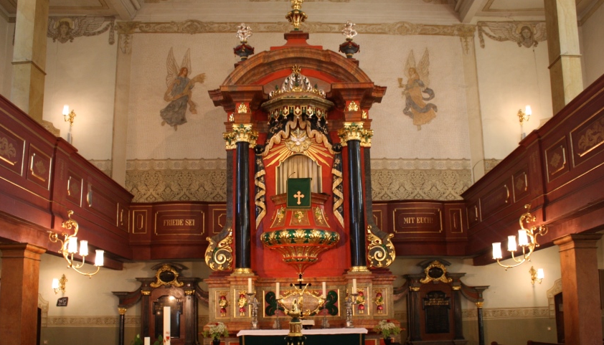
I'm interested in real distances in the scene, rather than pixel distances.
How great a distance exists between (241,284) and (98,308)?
15.2ft

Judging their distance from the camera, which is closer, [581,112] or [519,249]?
[581,112]

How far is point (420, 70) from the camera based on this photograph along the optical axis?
16689 millimetres

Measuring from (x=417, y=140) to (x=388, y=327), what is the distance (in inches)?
248

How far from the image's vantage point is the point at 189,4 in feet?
56.1

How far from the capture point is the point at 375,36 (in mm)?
16937

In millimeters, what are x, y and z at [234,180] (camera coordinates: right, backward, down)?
(-1330, -12941, 157)

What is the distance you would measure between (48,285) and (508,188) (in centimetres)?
1040

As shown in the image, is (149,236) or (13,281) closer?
(13,281)

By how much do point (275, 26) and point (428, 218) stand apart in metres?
6.35

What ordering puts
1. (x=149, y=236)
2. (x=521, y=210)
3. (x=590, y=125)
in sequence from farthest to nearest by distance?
(x=149, y=236)
(x=521, y=210)
(x=590, y=125)

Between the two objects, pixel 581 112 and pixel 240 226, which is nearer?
pixel 581 112

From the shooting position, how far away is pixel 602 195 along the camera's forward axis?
8.48 meters

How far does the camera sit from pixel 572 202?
9.41 metres

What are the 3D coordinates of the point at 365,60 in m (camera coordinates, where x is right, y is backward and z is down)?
(1.62, -16.74, -2.86)

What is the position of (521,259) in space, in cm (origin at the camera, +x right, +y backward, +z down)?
(492, -1458, 195)

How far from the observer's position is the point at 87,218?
39.7 ft

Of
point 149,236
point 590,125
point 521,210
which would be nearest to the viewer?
point 590,125

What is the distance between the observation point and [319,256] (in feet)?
41.9

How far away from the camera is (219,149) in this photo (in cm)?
1606

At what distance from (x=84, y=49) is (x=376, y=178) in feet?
26.4

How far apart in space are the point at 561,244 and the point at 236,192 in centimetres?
603

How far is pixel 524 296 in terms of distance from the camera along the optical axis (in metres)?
15.2
